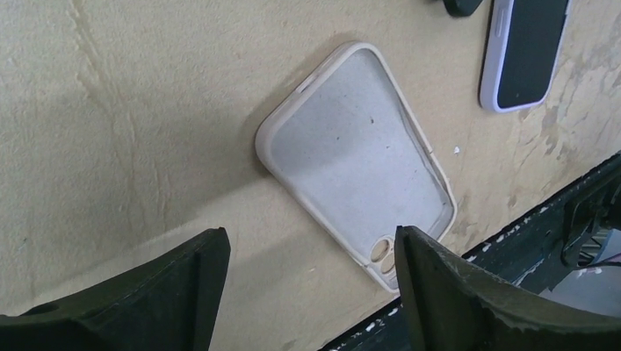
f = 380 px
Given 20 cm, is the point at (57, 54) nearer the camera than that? Yes.
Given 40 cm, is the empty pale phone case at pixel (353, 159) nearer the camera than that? Yes.
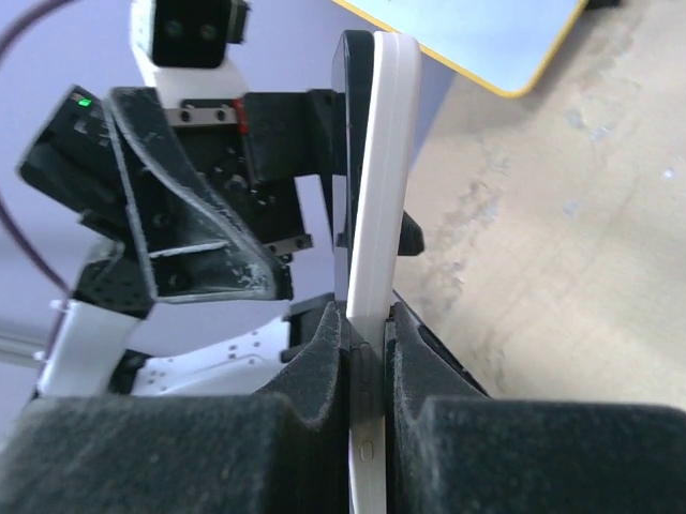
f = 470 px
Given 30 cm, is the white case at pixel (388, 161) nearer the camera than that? Yes.
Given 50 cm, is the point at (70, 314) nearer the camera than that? Yes.
